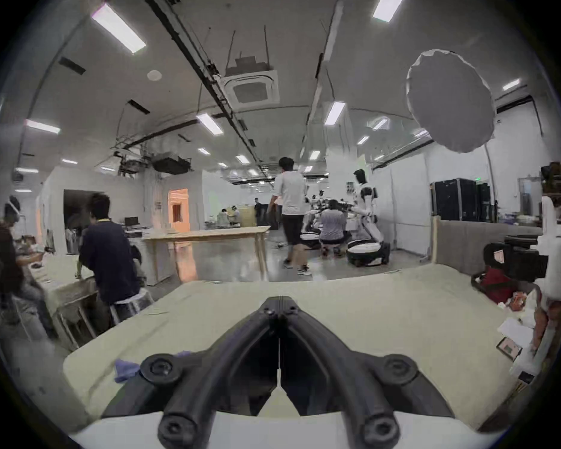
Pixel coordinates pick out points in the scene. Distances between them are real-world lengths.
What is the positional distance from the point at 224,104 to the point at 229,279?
406.1cm

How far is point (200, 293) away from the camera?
0.957 m

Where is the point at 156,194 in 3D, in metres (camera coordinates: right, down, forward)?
(-5.495, -1.330, 6.158)

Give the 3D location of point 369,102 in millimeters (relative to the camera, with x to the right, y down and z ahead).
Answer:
(3365, -4560, 4742)

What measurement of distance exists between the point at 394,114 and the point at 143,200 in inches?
454.31

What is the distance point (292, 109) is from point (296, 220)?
5.315m

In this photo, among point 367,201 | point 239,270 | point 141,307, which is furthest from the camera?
point 239,270

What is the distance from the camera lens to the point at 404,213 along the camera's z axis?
271.5 centimetres

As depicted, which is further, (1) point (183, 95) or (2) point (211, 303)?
(1) point (183, 95)

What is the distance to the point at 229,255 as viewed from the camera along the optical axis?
4146mm

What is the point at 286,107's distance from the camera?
5.387 metres

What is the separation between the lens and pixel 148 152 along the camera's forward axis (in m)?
5.356

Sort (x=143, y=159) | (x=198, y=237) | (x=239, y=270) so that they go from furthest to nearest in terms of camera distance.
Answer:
1. (x=143, y=159)
2. (x=239, y=270)
3. (x=198, y=237)

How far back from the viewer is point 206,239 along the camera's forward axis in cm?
190.0

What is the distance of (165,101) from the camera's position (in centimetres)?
379.2

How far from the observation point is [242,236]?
1900 millimetres

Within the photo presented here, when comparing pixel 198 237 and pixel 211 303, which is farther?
pixel 198 237

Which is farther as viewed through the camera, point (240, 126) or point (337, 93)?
point (240, 126)

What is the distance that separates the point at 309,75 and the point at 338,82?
994 mm

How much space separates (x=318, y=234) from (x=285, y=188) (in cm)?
186.6

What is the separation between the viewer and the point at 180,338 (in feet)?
1.667

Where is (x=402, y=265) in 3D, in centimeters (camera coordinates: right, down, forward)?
(188.1, 63.7, 215.3)

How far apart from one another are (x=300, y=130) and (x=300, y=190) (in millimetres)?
6000
